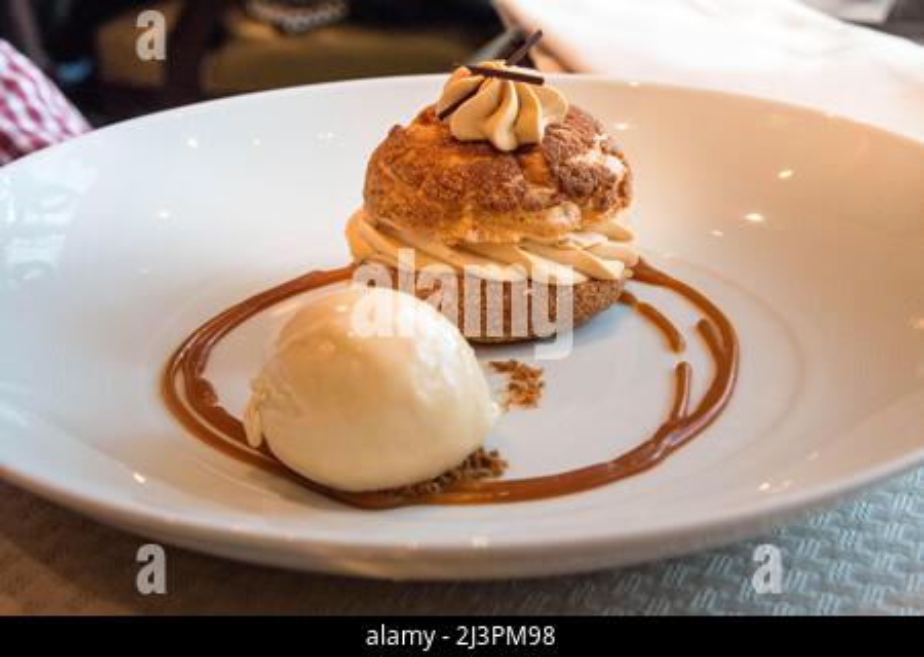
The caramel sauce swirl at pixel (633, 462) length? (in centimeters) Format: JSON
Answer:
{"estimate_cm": 13.9}
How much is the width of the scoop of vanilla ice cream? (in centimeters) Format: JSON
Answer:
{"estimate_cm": 5.3}
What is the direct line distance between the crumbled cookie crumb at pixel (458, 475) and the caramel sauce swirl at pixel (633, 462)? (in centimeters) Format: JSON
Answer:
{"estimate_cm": 4.2}
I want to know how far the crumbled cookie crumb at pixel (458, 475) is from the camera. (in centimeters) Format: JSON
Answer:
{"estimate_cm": 37.2}
